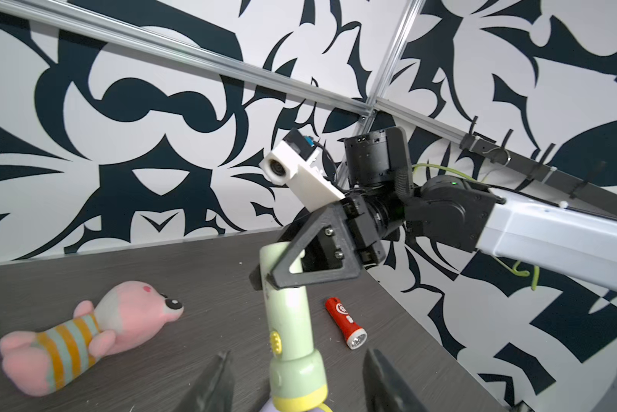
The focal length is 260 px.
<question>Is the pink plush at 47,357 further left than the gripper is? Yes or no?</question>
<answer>Yes</answer>
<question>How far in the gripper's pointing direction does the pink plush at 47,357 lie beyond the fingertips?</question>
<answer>15.1 cm</answer>
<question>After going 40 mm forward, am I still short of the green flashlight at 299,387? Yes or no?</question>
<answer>Yes</answer>
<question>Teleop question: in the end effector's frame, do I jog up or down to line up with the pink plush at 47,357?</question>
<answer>Down</answer>
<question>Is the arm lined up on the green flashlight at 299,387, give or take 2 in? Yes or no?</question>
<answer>No</answer>
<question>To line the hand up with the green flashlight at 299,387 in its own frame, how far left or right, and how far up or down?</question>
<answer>0.3 cm to the right; 11.0 cm down</answer>
